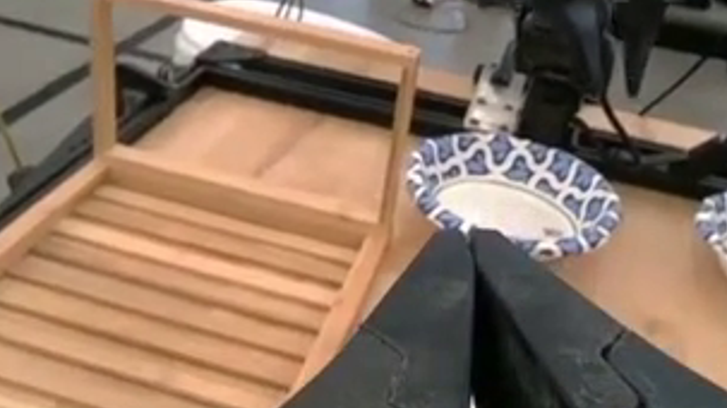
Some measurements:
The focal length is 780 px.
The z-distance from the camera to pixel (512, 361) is 8.2 cm.
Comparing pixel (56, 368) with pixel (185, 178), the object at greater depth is pixel (185, 178).
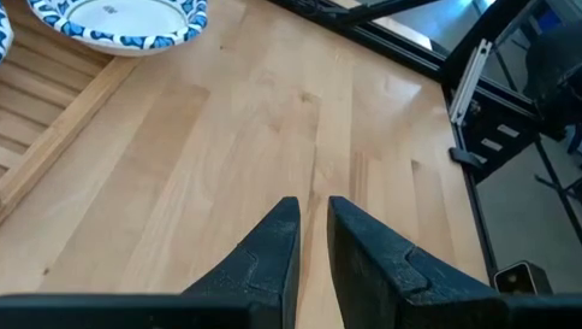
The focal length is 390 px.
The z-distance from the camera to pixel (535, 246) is 197.0 cm.
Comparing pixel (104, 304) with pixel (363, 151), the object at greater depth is pixel (363, 151).
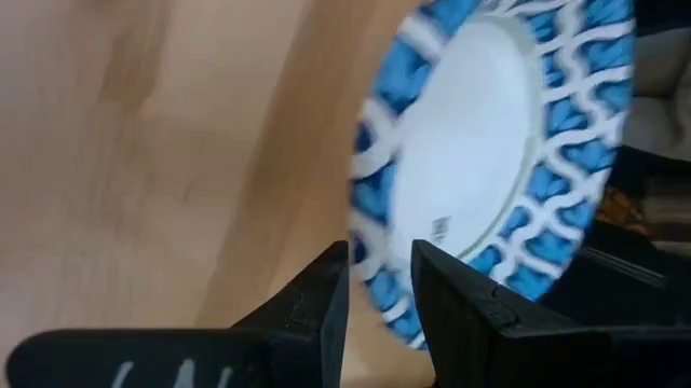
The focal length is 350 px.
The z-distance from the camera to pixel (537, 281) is 18.9 cm.
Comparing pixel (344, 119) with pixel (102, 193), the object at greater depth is pixel (344, 119).
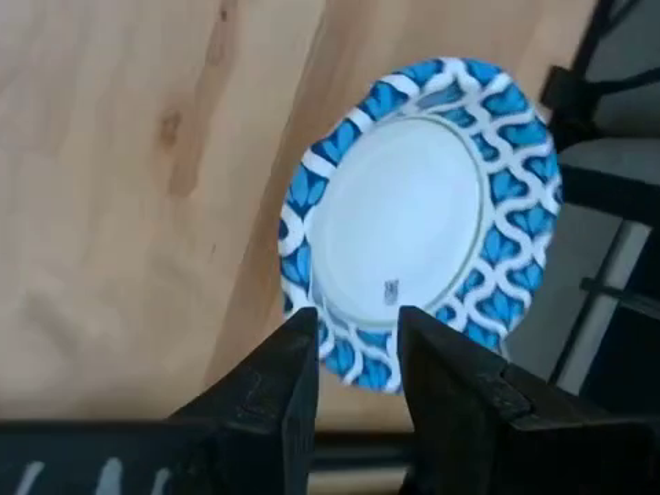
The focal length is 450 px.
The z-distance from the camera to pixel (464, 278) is 29.4 cm.
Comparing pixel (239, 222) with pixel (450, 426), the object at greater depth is pixel (239, 222).
